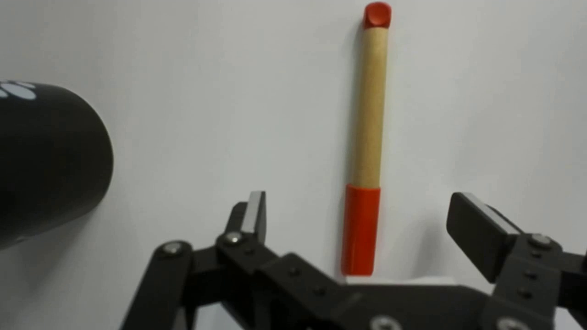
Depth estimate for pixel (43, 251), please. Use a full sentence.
Seen from the camera, pixel (43, 251) lies at a depth of 0.226m.
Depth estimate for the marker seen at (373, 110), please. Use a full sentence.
Seen from the camera, the marker seen at (373, 110) lies at a depth of 0.171m.
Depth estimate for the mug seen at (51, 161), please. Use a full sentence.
Seen from the camera, the mug seen at (51, 161) lies at a depth of 0.162m.
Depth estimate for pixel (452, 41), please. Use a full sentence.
Seen from the camera, pixel (452, 41) lies at a depth of 0.171m.
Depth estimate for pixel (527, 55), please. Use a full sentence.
Seen from the camera, pixel (527, 55) lies at a depth of 0.166m.
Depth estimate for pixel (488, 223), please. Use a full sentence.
Seen from the camera, pixel (488, 223) lies at a depth of 0.129m.
